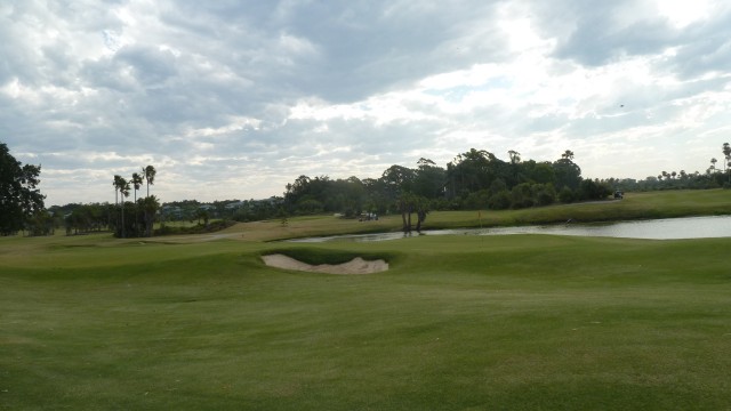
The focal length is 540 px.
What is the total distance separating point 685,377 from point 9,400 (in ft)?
40.0

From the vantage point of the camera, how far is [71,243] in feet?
260

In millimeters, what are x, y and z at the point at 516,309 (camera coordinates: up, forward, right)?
(-2818, 14602, 4081)

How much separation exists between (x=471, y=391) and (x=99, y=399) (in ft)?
23.5

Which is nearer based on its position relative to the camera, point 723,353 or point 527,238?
point 723,353

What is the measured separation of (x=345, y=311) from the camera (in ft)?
60.7

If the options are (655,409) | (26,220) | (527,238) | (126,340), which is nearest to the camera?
(655,409)

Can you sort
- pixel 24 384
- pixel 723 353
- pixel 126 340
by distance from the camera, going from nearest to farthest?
pixel 723 353 < pixel 24 384 < pixel 126 340

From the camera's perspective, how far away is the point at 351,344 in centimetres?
1324

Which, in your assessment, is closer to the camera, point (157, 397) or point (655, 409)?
point (655, 409)

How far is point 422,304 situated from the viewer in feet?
58.2

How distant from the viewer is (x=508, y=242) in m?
41.2

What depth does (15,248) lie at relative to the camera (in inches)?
2761

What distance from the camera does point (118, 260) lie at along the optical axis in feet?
140

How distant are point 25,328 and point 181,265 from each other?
18249mm

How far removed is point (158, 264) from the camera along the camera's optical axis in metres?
36.9

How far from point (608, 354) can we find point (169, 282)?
28.0 metres

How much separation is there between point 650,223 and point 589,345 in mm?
72545

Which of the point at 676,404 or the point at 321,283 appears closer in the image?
the point at 676,404

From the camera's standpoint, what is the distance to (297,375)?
35.8 ft

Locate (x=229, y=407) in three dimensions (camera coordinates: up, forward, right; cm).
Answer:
(-350, 940, -237)

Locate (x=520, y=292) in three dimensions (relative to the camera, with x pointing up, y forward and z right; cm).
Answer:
(-324, 2008, 574)

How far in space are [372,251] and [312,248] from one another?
501 centimetres
